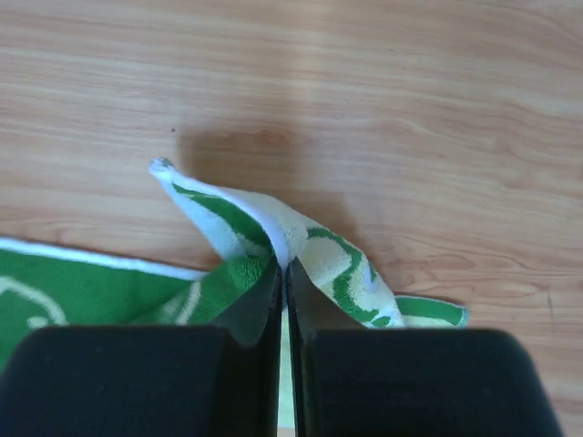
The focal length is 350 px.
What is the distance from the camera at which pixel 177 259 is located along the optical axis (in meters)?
0.20

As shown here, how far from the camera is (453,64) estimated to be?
0.16m

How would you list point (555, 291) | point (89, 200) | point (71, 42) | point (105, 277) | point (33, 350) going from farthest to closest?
1. point (555, 291)
2. point (105, 277)
3. point (89, 200)
4. point (71, 42)
5. point (33, 350)

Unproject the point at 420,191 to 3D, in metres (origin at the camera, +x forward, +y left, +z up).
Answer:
(0.191, -0.072, 0.014)

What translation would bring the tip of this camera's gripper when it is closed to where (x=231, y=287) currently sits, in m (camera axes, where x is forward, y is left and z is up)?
(0.047, 0.030, -0.019)

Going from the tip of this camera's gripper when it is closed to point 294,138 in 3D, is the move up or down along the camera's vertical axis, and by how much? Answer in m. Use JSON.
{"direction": "up", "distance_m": 0.059}

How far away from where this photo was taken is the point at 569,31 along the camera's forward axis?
0.16 m

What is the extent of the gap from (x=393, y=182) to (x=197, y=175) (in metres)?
0.10

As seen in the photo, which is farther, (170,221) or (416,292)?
(416,292)

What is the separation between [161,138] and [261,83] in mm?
56

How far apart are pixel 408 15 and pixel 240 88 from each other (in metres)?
0.08

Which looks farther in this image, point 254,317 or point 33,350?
point 254,317

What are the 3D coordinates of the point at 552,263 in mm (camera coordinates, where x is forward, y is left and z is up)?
(217, -165, -29)

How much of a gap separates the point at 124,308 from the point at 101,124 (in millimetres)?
111

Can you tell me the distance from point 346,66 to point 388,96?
0.082 ft

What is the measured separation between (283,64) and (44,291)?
190 millimetres

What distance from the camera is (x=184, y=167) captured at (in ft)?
0.59

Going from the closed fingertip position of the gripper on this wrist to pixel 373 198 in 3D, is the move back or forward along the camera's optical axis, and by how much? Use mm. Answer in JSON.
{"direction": "forward", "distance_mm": 42}

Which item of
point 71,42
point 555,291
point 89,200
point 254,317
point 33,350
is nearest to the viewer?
point 33,350

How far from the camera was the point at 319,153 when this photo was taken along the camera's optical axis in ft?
0.59

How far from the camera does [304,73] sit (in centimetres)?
16.1

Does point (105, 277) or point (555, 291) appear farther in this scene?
point (555, 291)

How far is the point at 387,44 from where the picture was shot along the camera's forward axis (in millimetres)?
157

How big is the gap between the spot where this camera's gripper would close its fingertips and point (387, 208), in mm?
77

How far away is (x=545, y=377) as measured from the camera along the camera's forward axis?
266mm

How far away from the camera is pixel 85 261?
202 millimetres

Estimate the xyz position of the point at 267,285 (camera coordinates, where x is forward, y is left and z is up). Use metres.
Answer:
(0.107, 0.006, -0.021)
